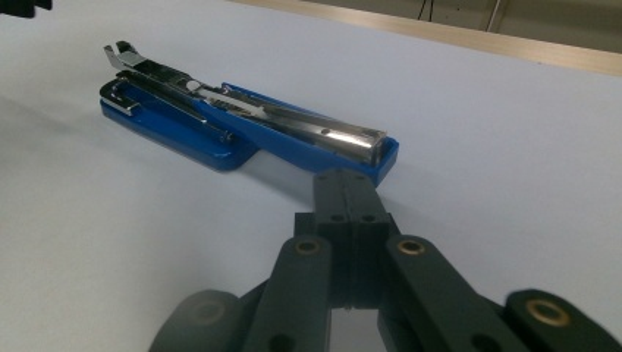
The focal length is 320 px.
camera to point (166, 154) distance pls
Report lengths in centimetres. It's 19.5 centimetres away.
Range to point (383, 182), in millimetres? 171 millimetres from the camera.
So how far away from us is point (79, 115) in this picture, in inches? It's roughly 9.1 inches from the lens.
